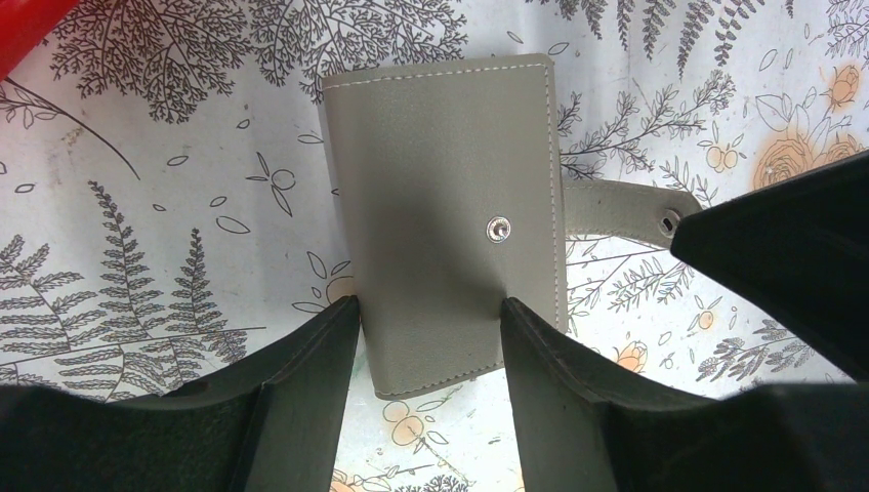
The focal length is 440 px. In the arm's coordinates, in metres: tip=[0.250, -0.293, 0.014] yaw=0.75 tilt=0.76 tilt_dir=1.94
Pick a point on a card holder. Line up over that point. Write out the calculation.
Card holder: at (452, 227)
Spot straight below the gripper: (430, 306)
Offset right in the picture: about 0.005 m
Offset up in the picture: about 0.028 m
Picture right, in the arm's axes = (cos(yaw), sin(yaw)) = (cos(0.75), sin(0.75)) = (0.732, 0.682)
Picture up, in the arm's axes = (-sin(yaw), cos(yaw)) = (-0.682, 0.732)
Move = offset right * picture right + offset up * picture up = 0.005 * (0.732, 0.682) + 0.028 * (-0.682, 0.732) = (-0.015, 0.024) m
New position = tip + move = (0.250, -0.293) + (-0.015, 0.024) = (0.235, -0.269) m
Distance to move = sqrt((-0.015)^2 + 0.024^2) = 0.028 m
Lined up to begin with (within 0.02 m)? 0.028 >= 0.02, so no
